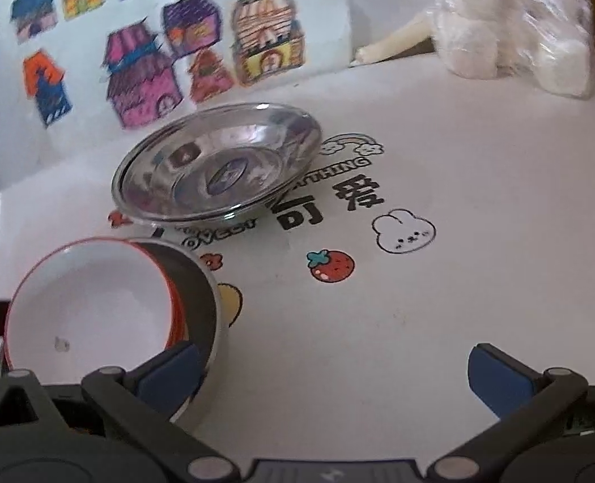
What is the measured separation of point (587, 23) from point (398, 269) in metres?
0.372

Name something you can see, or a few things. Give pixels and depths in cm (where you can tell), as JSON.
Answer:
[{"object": "white red-rimmed bowl", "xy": [94, 305]}, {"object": "white printed cloth", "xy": [499, 260], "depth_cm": 23.9}, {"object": "steel bowl", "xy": [202, 299], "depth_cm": 18.4}]

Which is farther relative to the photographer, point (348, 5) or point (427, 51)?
point (427, 51)

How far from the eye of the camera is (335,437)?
180mm

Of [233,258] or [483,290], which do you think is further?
[233,258]

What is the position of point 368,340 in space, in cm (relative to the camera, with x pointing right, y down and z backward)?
(3.7, 5.2, -21.5)

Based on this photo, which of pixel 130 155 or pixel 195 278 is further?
pixel 130 155

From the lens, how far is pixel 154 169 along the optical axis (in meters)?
0.333

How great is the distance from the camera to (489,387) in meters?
0.104

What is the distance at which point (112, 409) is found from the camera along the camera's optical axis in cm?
7.0

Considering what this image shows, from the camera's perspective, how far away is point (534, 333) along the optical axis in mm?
197

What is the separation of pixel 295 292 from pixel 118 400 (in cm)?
17.6

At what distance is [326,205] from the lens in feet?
0.985

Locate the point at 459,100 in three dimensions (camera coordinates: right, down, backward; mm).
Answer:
(164, -147, -393)

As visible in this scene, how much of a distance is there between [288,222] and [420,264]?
96 millimetres

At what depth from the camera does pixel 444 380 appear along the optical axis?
0.624ft

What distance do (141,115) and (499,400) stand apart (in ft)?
1.435

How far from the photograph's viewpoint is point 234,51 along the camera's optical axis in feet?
1.377
